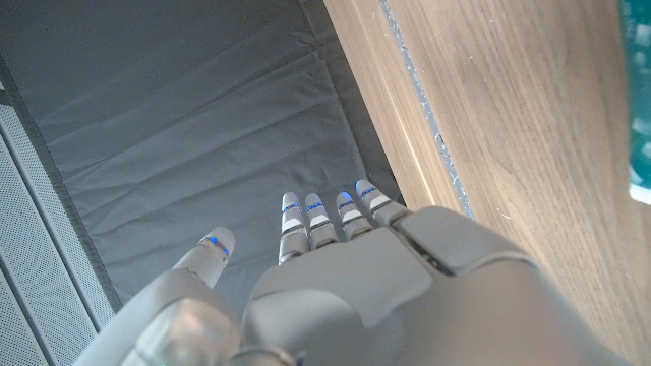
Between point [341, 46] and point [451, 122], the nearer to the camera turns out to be point [451, 122].
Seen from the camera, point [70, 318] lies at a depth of 0.734 m.
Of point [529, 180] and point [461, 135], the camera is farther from point [461, 135].
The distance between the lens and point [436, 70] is 0.242 m.
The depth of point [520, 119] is 0.170 m.
